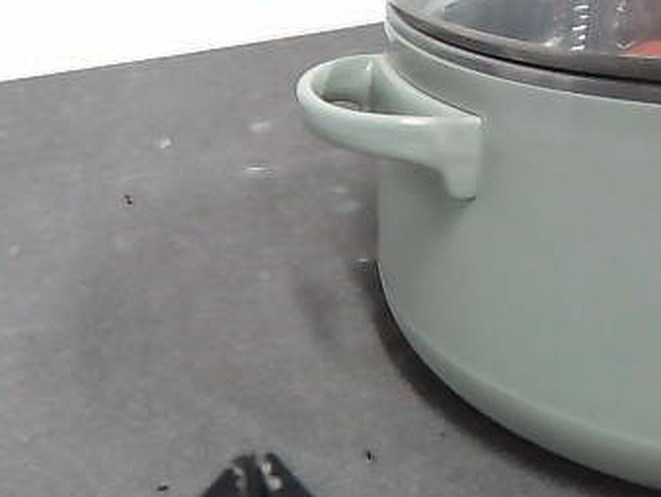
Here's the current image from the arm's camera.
**Question:** How far off is the pot at (632,285) from whoever took this picture in centimetres? Just the number.
**Answer:** 23.5

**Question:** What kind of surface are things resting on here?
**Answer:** They rest on a flat, dark grey surface with some small specks and pale marks.

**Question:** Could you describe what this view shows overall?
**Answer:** A pale green pot with a looped side handle and a clear, metal-rimmed lid fills the right side of the view. It stands on a dark grey surface with a few small specks and light marks, and the area beyond is bright white. The dark tips of a gripper poke in at the bottom.

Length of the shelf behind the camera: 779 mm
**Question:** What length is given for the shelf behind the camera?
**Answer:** 779 mm

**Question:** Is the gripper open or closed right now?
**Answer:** It looks closed.

